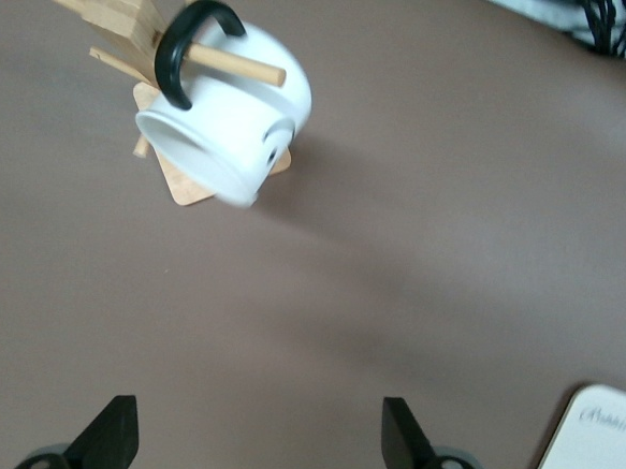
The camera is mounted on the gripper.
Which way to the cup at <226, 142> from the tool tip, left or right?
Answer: To center on the cup at <226, 142>, the arm must translate left.
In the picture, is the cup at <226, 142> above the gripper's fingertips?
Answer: Yes.
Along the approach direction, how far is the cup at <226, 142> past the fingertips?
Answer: Projected onto the approach axis, the distance from the fingertips to the cup at <226, 142> comes to 94 millimetres.
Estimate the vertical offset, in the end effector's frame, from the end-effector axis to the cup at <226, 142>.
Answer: The gripper's vertical error to the cup at <226, 142>, expressed in its own frame, is 126 millimetres up.
